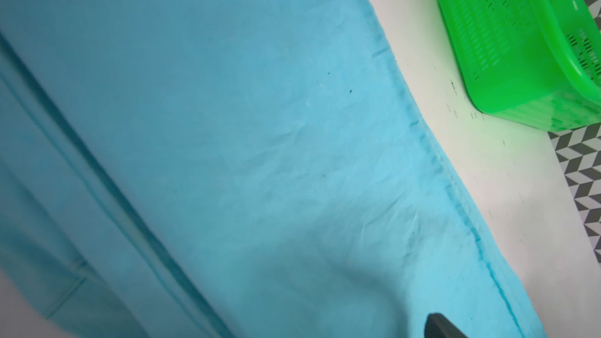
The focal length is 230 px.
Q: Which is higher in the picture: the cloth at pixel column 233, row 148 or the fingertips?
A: the cloth at pixel column 233, row 148
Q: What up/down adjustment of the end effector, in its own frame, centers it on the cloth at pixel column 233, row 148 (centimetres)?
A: up: 5.8 cm
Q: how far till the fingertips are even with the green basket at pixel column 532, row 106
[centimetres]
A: 22.6 cm
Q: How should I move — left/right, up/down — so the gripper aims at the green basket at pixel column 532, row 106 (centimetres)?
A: right: 27.5 cm / up: 4.4 cm
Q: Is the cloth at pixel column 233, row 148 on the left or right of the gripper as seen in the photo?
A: left
